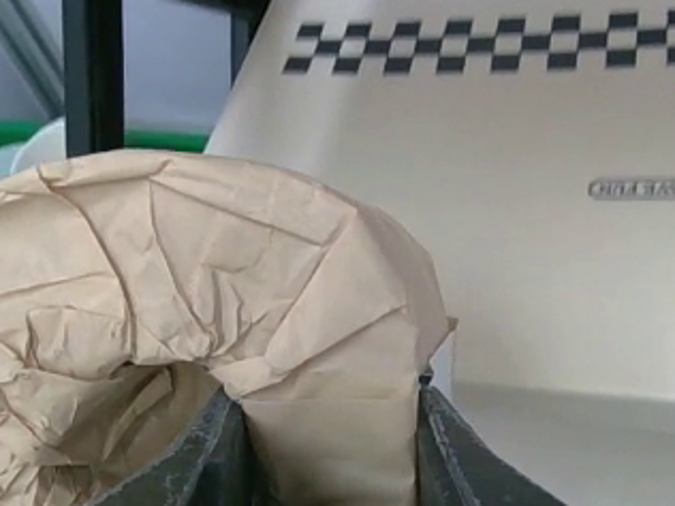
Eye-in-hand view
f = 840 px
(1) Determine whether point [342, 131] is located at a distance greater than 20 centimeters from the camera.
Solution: Yes.
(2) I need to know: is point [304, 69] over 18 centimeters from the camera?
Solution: Yes.
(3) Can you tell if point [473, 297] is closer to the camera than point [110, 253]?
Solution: No.
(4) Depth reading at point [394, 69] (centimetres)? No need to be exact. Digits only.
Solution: 39
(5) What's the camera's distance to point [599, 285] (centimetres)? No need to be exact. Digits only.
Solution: 29
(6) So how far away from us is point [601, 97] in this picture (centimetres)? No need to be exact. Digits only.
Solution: 35
